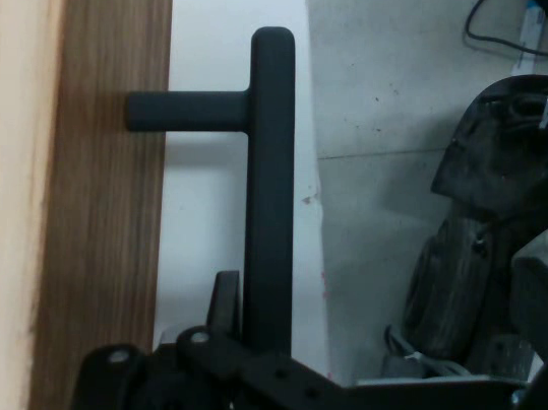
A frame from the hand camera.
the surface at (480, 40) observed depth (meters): 0.813
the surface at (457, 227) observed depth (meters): 0.616
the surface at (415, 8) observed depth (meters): 0.825
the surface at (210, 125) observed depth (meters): 0.193
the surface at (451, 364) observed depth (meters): 0.593
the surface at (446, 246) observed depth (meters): 0.620
